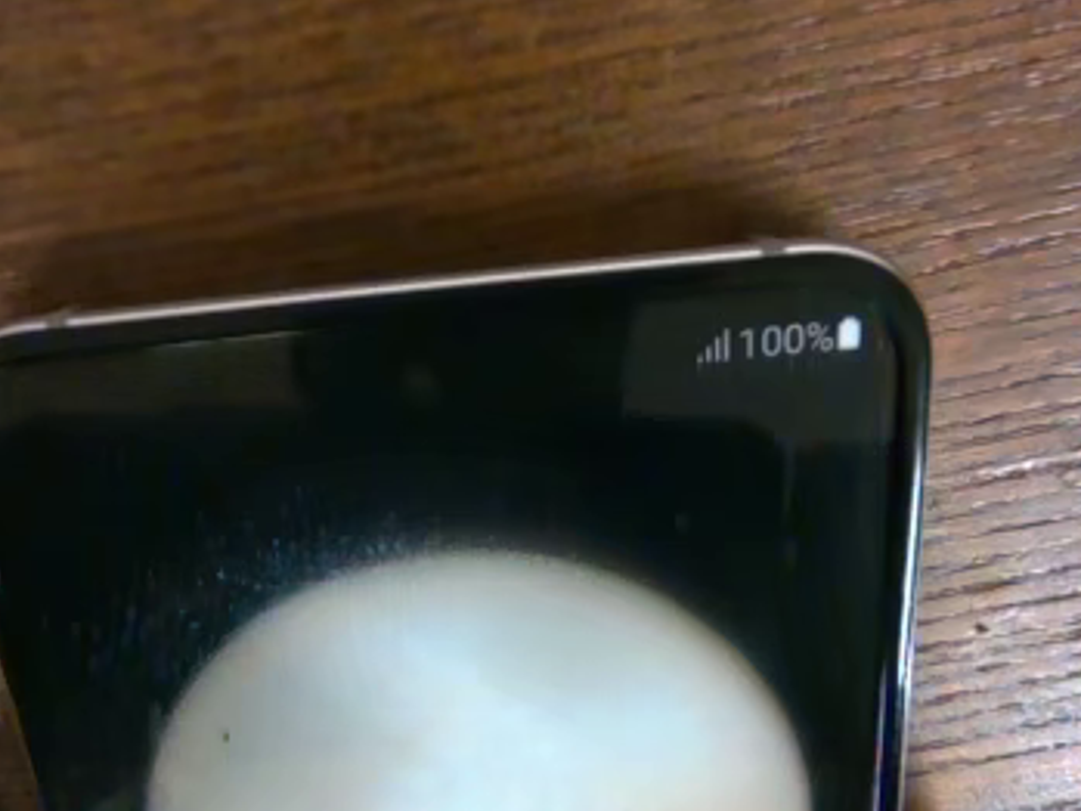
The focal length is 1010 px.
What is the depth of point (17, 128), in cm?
7.0
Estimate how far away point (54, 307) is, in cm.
7.5
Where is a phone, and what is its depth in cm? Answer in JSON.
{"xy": [447, 543], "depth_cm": 7.4}
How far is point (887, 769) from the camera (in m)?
0.083
